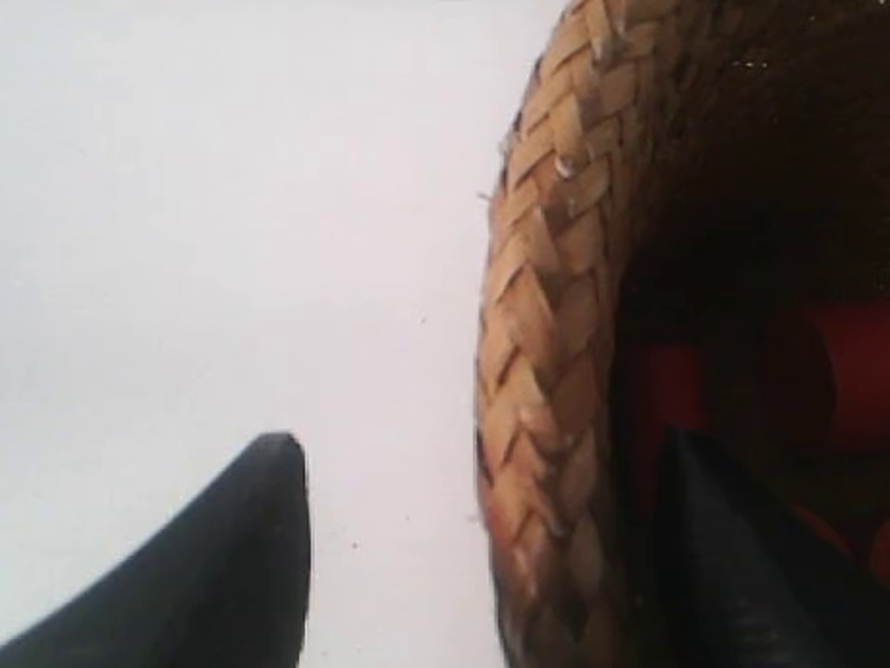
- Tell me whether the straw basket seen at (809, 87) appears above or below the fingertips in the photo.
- Above.
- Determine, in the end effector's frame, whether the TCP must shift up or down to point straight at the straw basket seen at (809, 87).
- Up.
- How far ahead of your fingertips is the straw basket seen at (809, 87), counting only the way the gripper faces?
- 117 mm.
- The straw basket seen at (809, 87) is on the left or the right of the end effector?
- Right.
